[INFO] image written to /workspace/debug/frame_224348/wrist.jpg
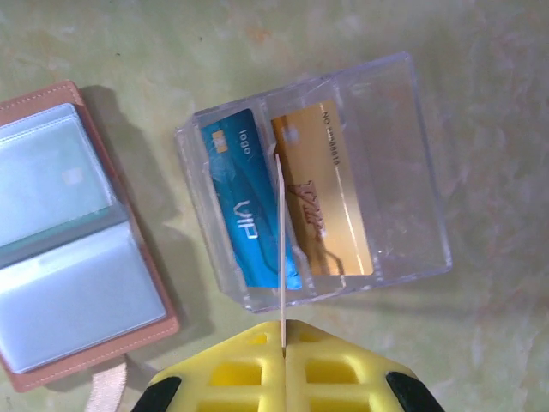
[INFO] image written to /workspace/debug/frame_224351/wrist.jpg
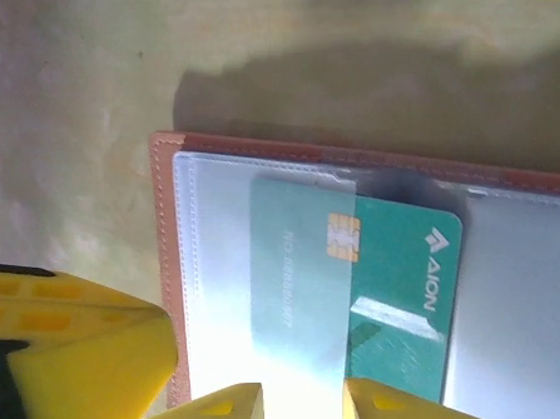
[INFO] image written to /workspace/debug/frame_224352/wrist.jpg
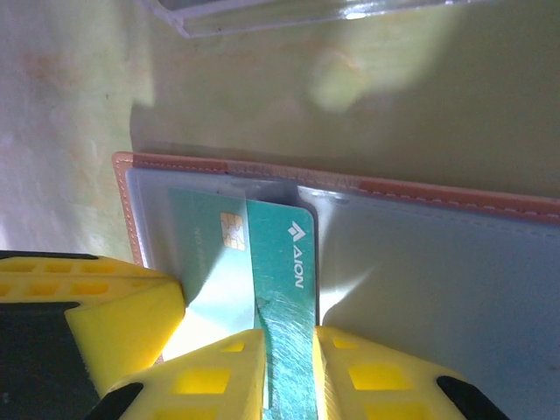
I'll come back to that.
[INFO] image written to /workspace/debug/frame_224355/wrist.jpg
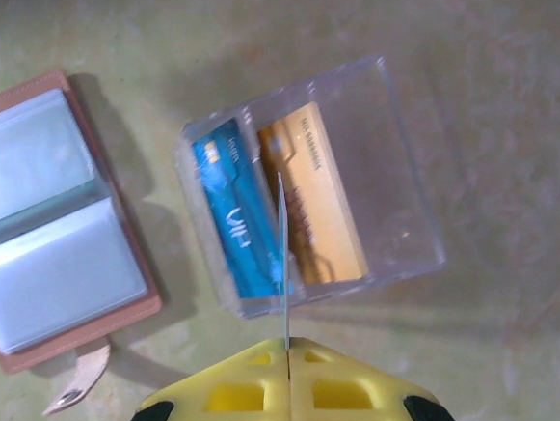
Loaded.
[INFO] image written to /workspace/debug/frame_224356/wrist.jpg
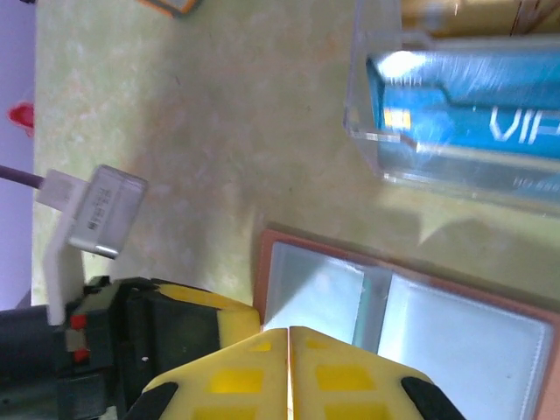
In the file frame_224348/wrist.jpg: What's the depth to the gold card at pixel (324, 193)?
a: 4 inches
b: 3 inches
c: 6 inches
c

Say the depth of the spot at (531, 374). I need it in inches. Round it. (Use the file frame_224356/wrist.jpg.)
5 inches.

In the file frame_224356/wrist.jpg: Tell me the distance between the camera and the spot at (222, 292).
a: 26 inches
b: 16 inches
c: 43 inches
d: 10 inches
d

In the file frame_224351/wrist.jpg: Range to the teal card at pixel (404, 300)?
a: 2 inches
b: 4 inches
b

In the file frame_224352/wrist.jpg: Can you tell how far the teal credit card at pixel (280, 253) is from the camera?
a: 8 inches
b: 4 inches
b

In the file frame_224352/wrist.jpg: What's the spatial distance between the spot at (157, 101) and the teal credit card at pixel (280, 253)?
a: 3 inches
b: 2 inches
a

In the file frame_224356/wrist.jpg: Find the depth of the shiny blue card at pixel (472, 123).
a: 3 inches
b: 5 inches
b

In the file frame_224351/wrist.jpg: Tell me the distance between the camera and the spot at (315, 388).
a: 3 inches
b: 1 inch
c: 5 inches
c

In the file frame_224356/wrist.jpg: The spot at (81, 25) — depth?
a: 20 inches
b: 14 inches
b

